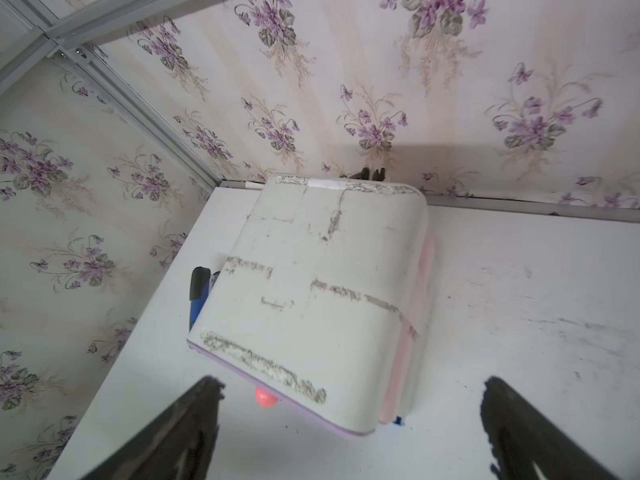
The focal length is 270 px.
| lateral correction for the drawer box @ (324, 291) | Left. |
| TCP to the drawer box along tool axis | 5 in. |
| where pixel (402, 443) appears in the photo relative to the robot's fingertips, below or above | Below. |
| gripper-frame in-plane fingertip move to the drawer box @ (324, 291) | Left by 1 in, down by 2 in. |
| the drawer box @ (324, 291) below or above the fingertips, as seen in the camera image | Above. |
